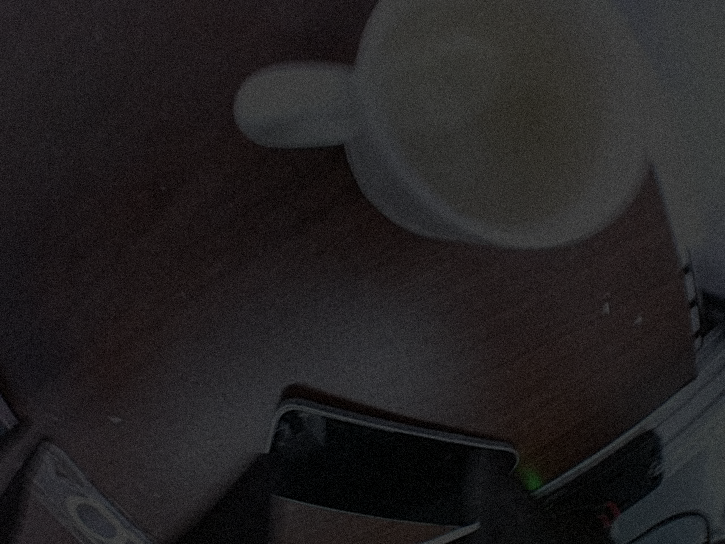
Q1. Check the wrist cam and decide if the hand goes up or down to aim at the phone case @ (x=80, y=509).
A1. Down.

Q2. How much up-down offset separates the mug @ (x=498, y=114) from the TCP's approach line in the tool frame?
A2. 3.5 inches up.

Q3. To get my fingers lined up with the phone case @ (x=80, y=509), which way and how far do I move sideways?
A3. 9.4 inches left.

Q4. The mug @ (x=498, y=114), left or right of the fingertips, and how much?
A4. 2.4 inches right.

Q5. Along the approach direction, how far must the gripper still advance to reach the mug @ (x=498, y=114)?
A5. ~4.9 inches.

